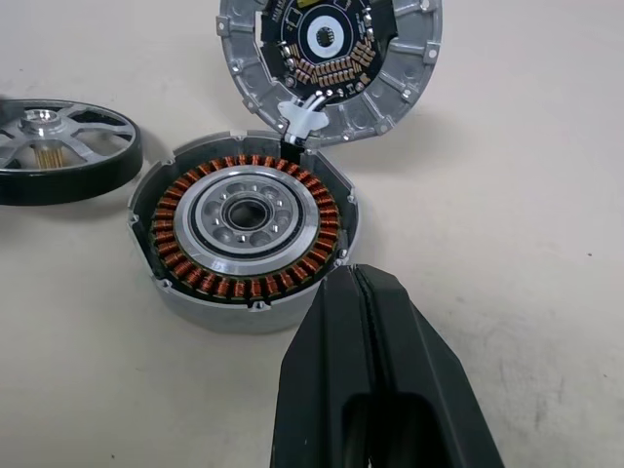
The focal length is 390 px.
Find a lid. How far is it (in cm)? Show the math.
Position in the image: (330, 72)
Edges: (231, 73), (431, 73)
Apparent size = 431 - 231 = 200 px
Actual size: about 8.6 cm
Distance from the camera = focal length * actual size / apparent size = 390 * 8.6 / 200 = 16.8 cm
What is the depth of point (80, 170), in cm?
15.6
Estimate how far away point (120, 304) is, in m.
0.163
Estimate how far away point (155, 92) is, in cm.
24.5
